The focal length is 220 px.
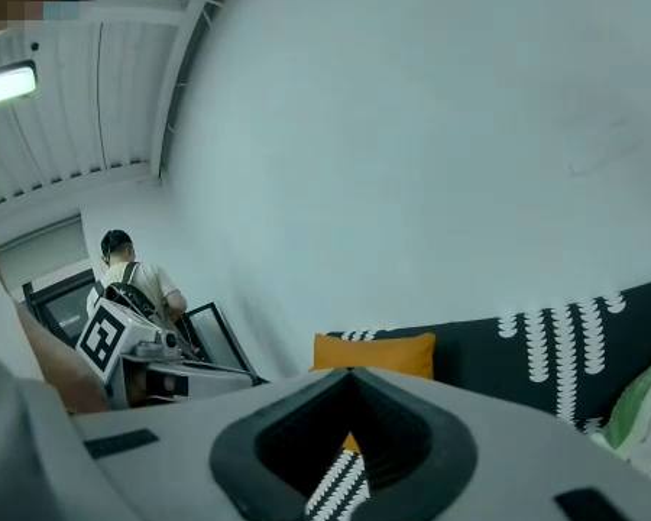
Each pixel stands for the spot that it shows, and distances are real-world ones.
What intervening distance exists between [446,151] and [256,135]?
765mm

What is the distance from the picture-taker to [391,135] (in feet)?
1.606

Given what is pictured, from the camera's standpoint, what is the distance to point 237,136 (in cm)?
94.3

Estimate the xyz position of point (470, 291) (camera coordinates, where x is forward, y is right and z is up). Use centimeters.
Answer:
(46.8, 35.5, -7.9)

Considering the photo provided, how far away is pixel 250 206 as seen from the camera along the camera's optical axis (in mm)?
1005

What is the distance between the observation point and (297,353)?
44.27 inches

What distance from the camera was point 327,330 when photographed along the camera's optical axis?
2.953 ft

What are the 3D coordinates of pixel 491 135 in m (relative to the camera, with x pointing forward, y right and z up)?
(0.338, 0.334, 0.261)

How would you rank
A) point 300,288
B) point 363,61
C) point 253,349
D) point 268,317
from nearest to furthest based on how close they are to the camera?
point 363,61, point 300,288, point 268,317, point 253,349

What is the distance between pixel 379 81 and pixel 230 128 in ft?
2.688

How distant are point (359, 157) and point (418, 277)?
371 millimetres

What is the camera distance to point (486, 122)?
0.334 meters

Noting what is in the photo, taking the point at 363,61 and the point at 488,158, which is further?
the point at 363,61

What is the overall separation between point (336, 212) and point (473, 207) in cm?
40.1

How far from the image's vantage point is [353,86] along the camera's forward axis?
51.5 cm

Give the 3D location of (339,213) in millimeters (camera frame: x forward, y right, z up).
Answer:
(678, 41, 147)

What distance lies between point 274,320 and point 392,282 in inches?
30.01

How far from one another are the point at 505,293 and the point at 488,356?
0.532 feet

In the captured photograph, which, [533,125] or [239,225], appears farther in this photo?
[239,225]

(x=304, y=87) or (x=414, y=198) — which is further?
(x=304, y=87)

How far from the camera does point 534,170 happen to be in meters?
0.302

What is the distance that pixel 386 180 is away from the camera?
538 millimetres

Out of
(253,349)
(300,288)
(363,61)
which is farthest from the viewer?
(253,349)
